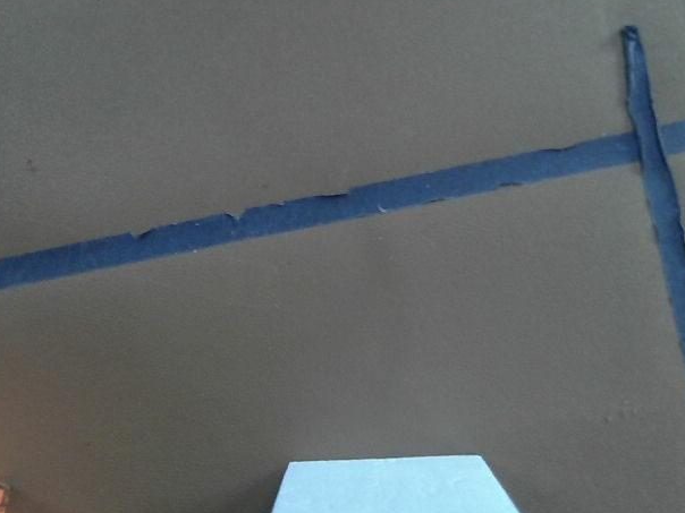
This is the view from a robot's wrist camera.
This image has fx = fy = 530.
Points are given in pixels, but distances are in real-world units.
Determine the distance from pixel (536, 326) to pixel (214, 266). Roughly is fine.
Answer:
~10 centimeters
In this image, is pixel (261, 9) over 7.6 centimeters away from the camera? Answer yes or no.
Answer:
yes
Measure the straight-line distance from pixel (261, 9) to pixel (205, 328). Roughly is fine.
Answer:
~10 centimeters
how far away is pixel (279, 75) from pixel (157, 344)
Roughly is fine.
Answer:
~9 centimeters
